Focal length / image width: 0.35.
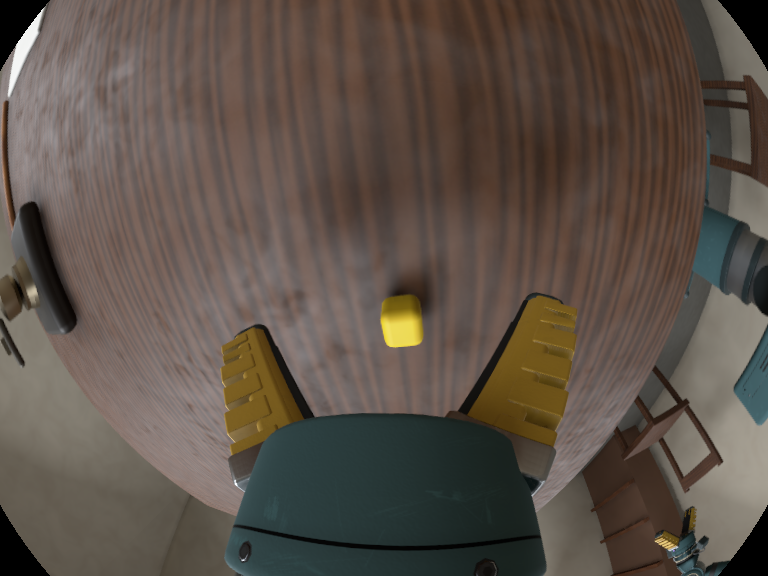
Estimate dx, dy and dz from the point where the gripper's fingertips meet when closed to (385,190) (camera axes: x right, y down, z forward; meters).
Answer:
(-0.004, -0.076, 0.023)

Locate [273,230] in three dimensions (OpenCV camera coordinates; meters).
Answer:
(-0.068, -0.035, 0.152)

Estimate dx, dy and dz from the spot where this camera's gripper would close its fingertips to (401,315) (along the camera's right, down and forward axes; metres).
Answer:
(0.005, -0.008, 0.031)

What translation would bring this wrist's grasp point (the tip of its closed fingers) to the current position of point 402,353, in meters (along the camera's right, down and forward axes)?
(0.009, 0.025, 0.075)

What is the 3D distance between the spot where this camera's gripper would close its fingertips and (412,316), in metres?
0.033

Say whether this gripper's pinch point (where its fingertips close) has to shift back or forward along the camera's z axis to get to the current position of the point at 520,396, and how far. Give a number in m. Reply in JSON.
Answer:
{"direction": "back", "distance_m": 0.059}

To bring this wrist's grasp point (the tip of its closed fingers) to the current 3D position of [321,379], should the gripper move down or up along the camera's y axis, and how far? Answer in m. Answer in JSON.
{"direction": "down", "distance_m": 0.053}

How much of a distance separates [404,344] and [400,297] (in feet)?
0.093

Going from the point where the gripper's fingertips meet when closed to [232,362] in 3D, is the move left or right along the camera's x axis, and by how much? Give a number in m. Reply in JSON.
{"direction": "left", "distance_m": 0.063}

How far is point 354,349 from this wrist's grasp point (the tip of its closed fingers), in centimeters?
8.3

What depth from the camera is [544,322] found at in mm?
81

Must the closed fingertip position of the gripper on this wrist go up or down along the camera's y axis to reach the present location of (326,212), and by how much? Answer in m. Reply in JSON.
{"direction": "up", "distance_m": 0.066}

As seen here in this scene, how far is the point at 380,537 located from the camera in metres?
0.023

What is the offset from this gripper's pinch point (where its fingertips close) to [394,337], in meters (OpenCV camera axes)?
(0.001, 0.006, 0.036)

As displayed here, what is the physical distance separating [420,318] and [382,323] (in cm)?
2.2

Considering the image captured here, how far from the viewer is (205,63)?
0.321ft

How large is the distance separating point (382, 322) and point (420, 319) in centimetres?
2.2

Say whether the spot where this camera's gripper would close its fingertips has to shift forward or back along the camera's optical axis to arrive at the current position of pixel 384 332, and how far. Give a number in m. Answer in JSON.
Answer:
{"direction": "forward", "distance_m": 0.037}

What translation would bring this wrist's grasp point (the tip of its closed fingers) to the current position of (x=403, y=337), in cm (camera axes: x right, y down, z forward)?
(0.7, 0.6, 3.5)

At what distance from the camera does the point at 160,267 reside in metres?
0.167
